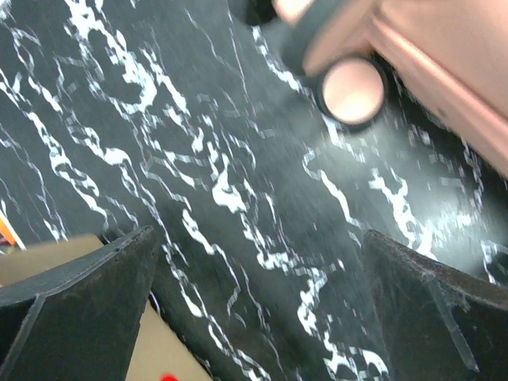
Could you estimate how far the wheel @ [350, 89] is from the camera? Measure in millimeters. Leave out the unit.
284
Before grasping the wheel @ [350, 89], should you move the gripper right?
Yes
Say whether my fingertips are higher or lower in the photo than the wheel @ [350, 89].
Lower
